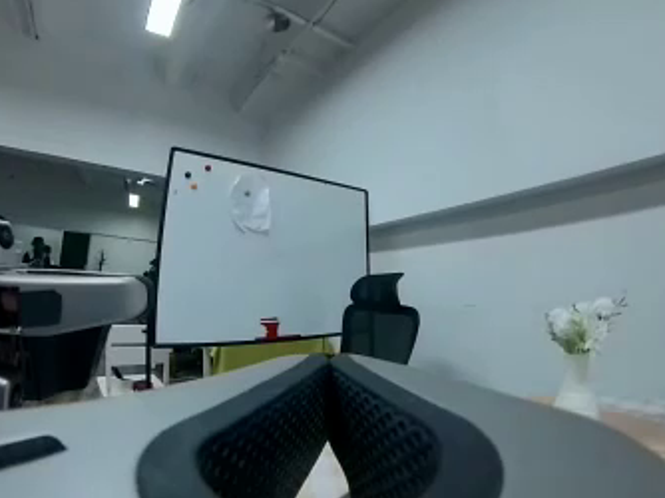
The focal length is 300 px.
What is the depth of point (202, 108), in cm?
320.3
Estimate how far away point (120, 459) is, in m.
0.039
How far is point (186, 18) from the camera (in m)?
2.197
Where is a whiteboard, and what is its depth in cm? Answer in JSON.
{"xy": [223, 275], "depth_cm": 134.0}
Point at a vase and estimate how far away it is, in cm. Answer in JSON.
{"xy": [576, 397], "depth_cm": 44.7}
